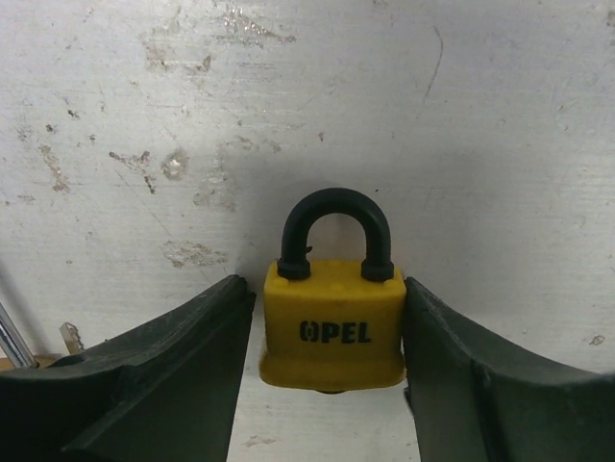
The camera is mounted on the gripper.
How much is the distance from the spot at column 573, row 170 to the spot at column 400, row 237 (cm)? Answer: 5.9 centimeters
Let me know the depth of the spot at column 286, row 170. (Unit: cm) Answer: 13.2 centimeters
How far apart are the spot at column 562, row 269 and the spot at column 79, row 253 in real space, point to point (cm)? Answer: 17.1 centimeters
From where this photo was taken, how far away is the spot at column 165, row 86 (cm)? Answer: 12.3 centimeters
